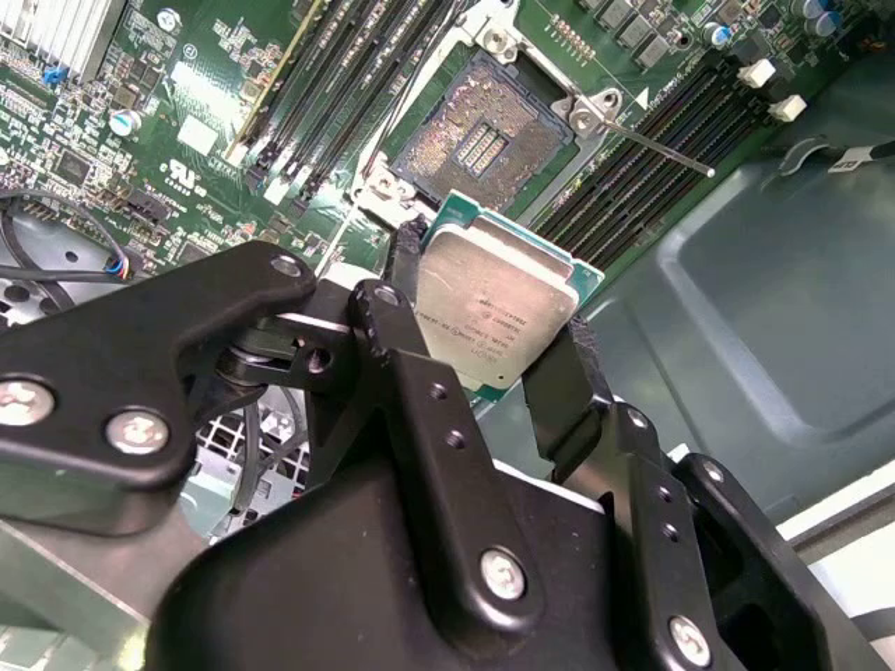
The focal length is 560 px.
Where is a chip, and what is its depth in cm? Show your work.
Location: (490, 139)
Endpoints: (435, 200), (528, 92)
Size in the image = sqrt((528 - 435)**2 + (200 - 92)**2) = 143 px
Real size ~ 5.7 cm
Depth = focal length * real size / size in the image = 560 * 5.7 / 143 = 22.3 cm
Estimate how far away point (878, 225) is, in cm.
17.2
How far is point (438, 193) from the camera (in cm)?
23.7
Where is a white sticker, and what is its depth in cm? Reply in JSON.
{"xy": [197, 136], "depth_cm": 22.6}
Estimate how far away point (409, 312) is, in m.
0.112
